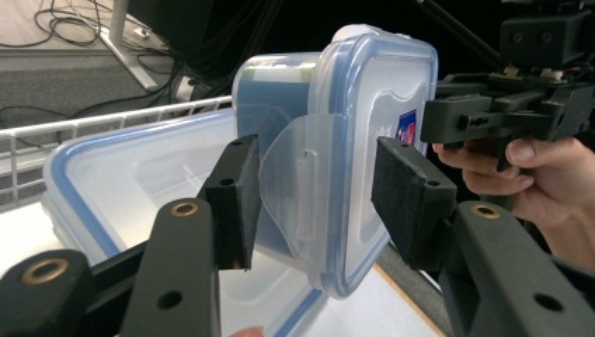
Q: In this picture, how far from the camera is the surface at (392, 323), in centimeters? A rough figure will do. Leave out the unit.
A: 51
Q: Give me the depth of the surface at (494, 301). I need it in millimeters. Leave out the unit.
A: 53
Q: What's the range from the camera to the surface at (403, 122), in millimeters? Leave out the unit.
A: 169
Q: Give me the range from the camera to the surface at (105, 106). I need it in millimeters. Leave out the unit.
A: 1373
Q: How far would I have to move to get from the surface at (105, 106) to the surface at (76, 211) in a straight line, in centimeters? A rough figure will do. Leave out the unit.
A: 152
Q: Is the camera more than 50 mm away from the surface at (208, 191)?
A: Yes.
